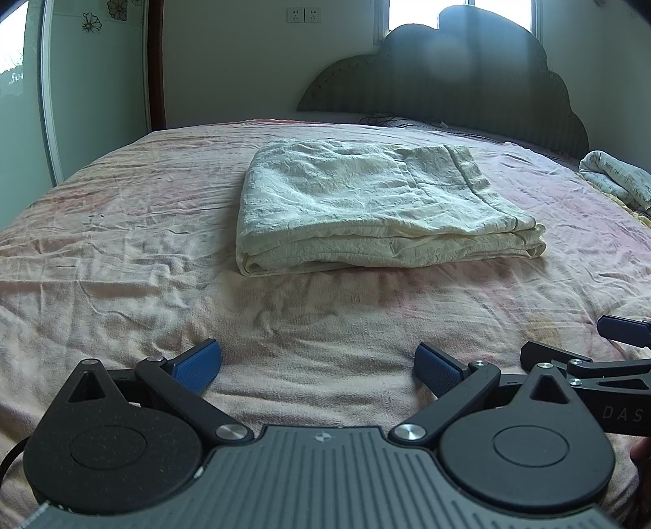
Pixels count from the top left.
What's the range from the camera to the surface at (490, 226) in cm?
~21.6 cm

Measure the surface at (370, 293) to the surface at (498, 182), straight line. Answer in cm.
~39.9 cm

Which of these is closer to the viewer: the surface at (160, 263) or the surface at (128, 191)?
the surface at (160, 263)

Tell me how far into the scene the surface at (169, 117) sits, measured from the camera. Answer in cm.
~129.3 cm

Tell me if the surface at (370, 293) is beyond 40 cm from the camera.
no

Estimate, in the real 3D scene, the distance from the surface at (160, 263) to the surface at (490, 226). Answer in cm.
~25.3 cm

